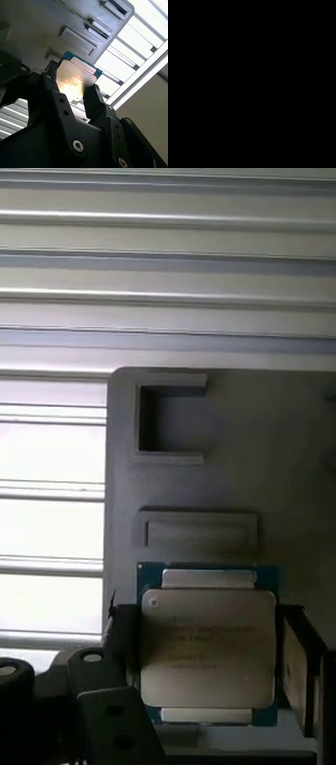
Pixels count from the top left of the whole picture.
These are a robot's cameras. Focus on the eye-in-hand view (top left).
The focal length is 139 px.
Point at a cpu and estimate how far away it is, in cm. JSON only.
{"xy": [75, 78], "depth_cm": 14.1}
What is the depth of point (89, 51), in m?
0.219
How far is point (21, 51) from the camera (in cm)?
22.5
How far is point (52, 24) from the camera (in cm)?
20.5
